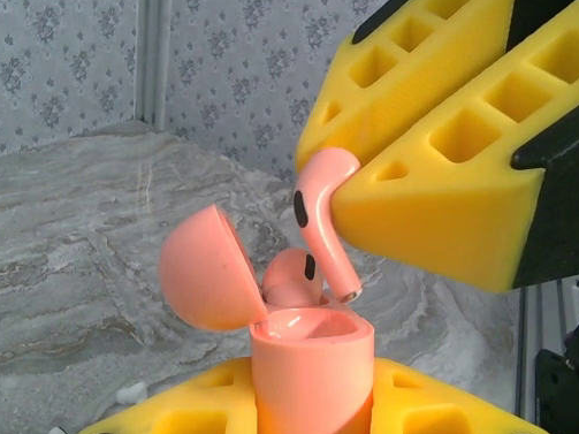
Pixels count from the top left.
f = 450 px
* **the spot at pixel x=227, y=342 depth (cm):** 42.8
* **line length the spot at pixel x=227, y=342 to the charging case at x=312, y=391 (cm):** 37.6
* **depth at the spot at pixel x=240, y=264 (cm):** 6.8
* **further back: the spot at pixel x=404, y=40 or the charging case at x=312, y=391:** spot at pixel x=404, y=40
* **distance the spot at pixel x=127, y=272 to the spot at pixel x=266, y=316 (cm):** 44.3
